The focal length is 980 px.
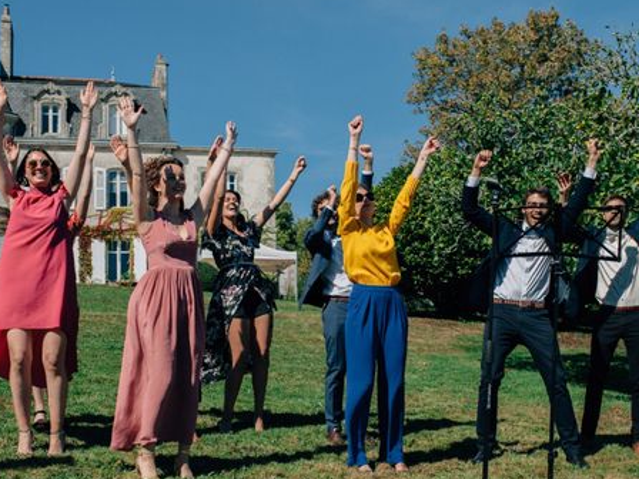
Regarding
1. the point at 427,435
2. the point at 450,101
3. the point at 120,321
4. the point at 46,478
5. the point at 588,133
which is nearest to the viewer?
the point at 46,478

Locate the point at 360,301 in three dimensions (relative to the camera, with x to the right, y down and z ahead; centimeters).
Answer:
(31, 47, 743)

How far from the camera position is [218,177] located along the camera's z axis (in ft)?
24.2

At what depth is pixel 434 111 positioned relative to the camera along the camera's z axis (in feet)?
134

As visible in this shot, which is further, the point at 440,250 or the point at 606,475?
the point at 440,250

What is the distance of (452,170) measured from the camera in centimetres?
2272

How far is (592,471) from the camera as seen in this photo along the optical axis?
7519 mm

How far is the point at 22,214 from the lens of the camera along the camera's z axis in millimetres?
7356

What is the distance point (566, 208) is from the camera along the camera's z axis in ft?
25.5

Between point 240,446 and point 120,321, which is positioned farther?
point 120,321

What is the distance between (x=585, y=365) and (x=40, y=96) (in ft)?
119

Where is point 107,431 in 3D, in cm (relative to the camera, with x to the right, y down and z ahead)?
(-187, 170, 856)

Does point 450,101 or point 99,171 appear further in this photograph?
point 99,171

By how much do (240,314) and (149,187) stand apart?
234 cm

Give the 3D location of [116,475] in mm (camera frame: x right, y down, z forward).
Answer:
(-1403, 1630, 6679)

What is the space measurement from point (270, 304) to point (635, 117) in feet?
28.8

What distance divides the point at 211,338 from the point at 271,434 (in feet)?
3.42

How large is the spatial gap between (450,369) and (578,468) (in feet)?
32.9

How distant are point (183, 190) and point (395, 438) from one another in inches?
96.3

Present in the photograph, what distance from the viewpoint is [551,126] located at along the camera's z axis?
19.3 metres

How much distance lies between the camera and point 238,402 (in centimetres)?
1121

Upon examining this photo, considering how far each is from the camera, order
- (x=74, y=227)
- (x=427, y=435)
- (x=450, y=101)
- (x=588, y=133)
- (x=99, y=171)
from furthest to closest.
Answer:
1. (x=99, y=171)
2. (x=450, y=101)
3. (x=588, y=133)
4. (x=427, y=435)
5. (x=74, y=227)

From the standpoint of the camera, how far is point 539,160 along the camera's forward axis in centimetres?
1885
